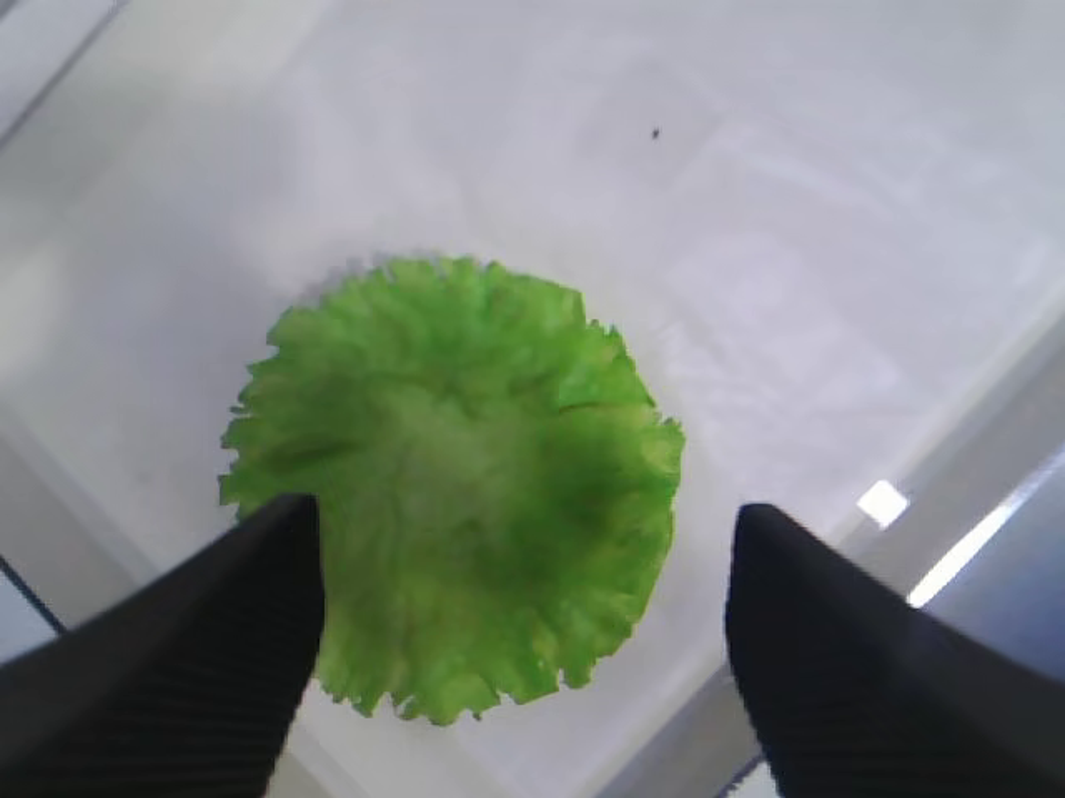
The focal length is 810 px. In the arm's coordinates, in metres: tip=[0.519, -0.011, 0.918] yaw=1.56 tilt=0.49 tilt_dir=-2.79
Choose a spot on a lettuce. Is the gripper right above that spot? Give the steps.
Lettuce: pixel (486, 453)
Going straight down, the gripper lands at: (590, 501)
Error right in the image ≈ -0.025 m
Error up in the image ≈ 0.012 m
Image right, in the arm's axes = (cos(yaw), sin(yaw)) = (cos(1.56), sin(1.56)) = (0.011, 1.000)
Image up, in the arm's axes = (-sin(yaw), cos(yaw)) = (-1.000, 0.011)
Move = error right × image right + error up × image up = -0.025 × (0.011, 1.000) + 0.012 × (-1.000, 0.011) = (-0.012, -0.025) m
New position = tip + move = (0.519, -0.011) + (-0.012, -0.025) = (0.507, -0.036) m
Length of the move = √((-0.012)² + (-0.025)²) = 0.028 m
Lined up (within 0.02 m)? 0.028 ≥ 0.02, so no
